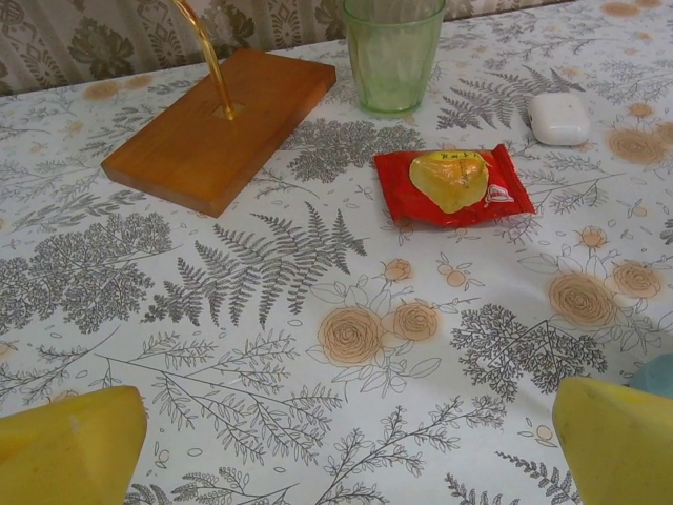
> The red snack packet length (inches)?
Physically, the red snack packet is about 4.0 inches in length.
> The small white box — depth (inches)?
The small white box lies at roughly 13.3 inches from the camera.
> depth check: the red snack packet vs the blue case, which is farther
From the camera's viewpoint, the farther of the red snack packet and the blue case is the red snack packet.
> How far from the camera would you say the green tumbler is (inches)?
From where the picture was taken, the green tumbler is about 13.0 inches away.
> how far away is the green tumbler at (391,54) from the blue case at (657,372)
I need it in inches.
From the blue case to the green tumbler it is 11.1 inches.
